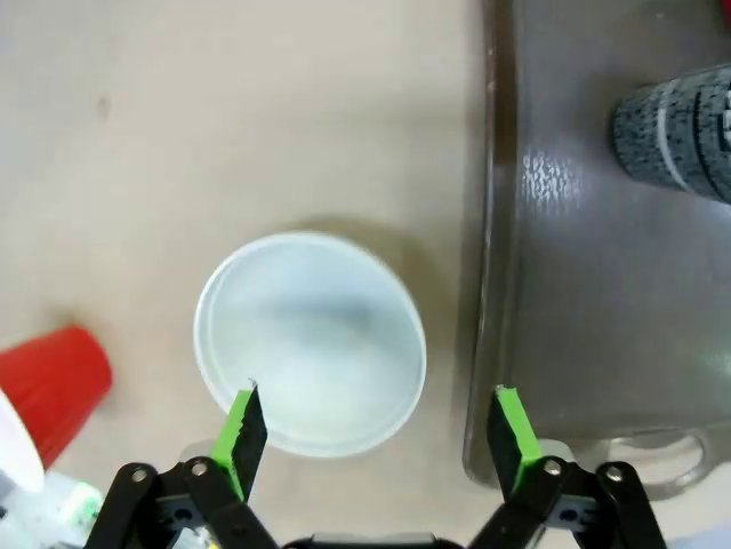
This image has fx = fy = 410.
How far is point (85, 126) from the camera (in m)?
0.217
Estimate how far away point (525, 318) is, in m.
0.212
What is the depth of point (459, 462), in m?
0.251
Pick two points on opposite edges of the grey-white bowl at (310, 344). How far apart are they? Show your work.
Real size ≈ 11.2 cm
Edges: (214, 272), (411, 413)
Size in pixels = sqrt((411 - 214)^2 + (413 - 272)^2) = 242 px
